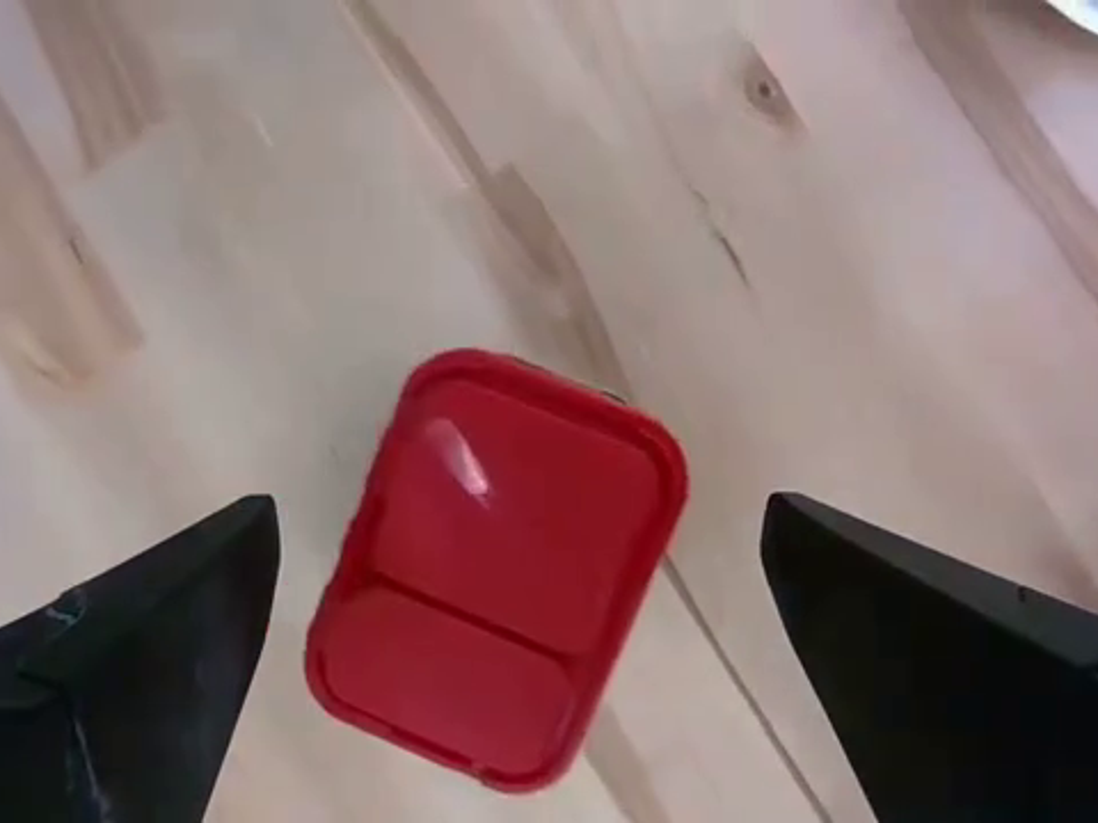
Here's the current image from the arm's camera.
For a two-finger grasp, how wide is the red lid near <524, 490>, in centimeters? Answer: 4.6cm or so.
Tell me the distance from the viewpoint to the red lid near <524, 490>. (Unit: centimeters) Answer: Maybe 11.4cm.
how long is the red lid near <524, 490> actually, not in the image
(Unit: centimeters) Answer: Probably 6.6cm.
